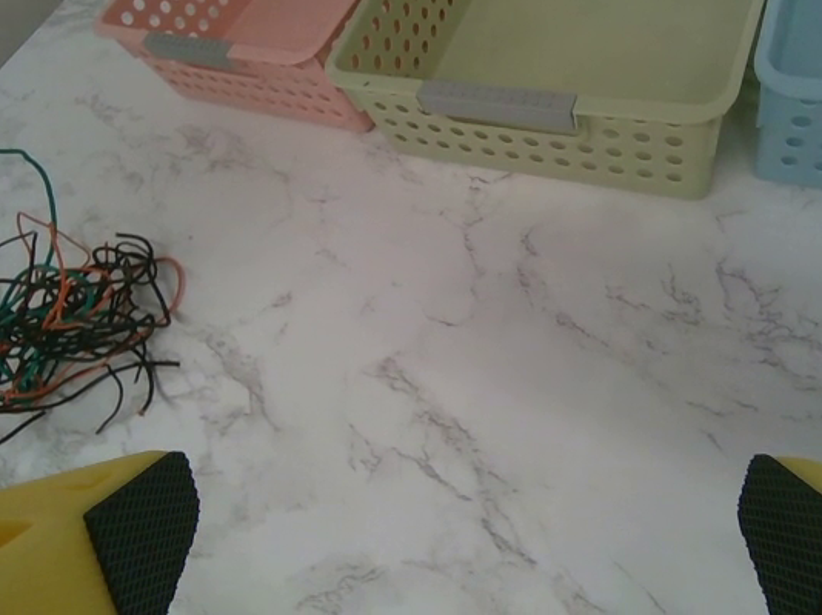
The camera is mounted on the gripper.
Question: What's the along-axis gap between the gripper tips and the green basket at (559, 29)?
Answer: 36.0 cm

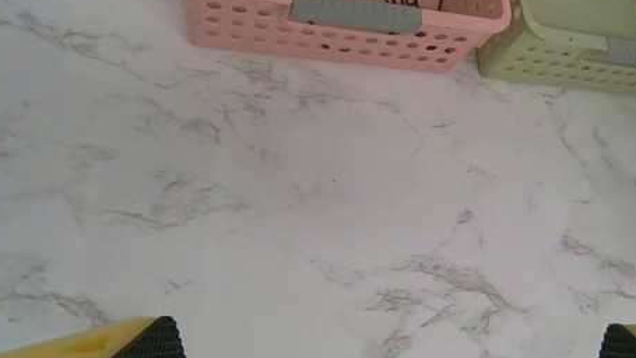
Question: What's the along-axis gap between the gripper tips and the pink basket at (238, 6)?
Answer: 26.3 cm

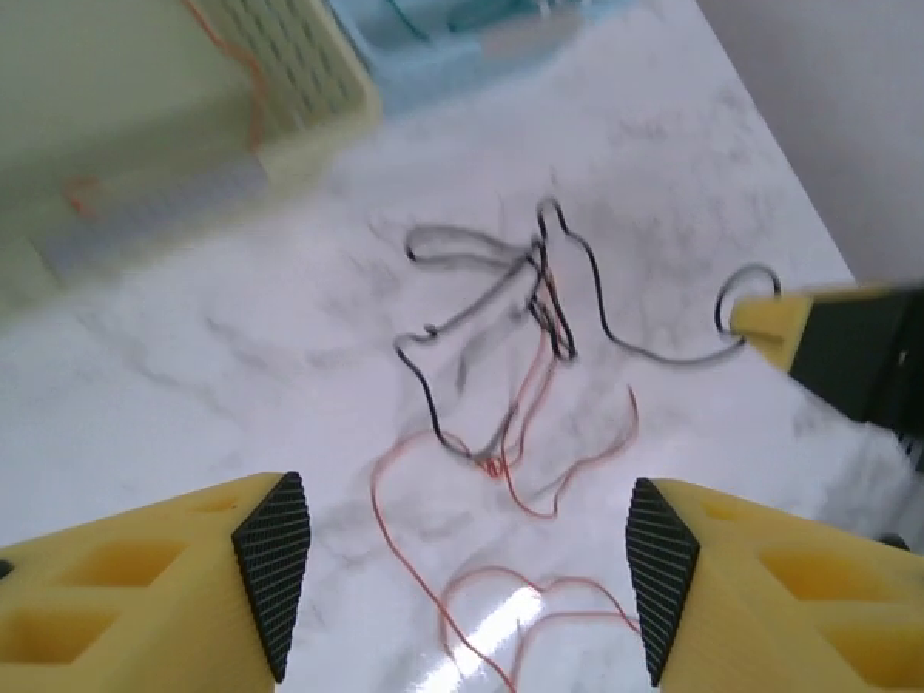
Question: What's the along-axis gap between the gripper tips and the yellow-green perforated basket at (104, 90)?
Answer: 23.2 cm

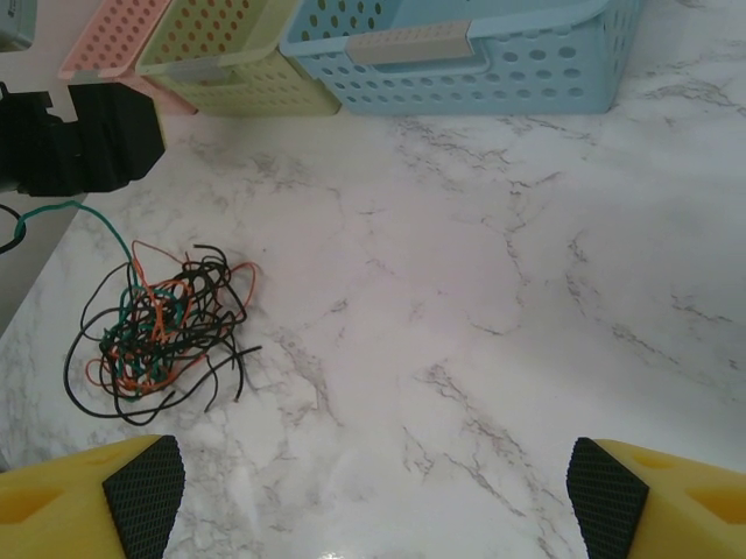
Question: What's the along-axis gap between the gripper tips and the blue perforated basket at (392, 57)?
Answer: 22.3 cm

